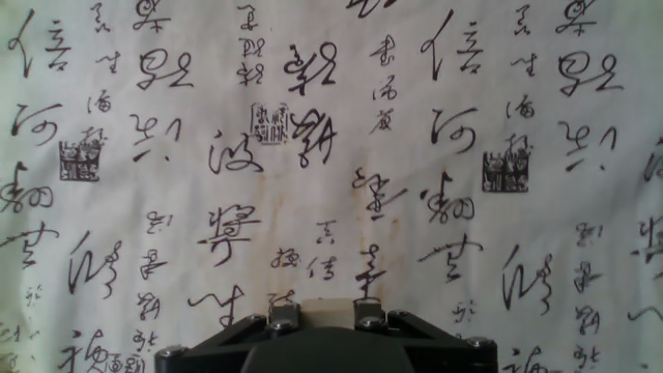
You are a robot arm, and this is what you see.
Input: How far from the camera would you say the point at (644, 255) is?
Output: About 32.4 centimeters
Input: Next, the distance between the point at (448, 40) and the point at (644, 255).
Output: About 20.2 centimeters
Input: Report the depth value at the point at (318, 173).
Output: About 33.7 centimeters
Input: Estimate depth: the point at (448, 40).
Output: About 34.0 centimeters
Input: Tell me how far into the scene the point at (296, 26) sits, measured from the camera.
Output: About 34.2 centimeters
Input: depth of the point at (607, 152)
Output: About 32.6 centimeters
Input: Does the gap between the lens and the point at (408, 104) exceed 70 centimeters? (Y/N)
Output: N
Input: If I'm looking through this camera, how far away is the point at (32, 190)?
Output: About 34.2 centimeters
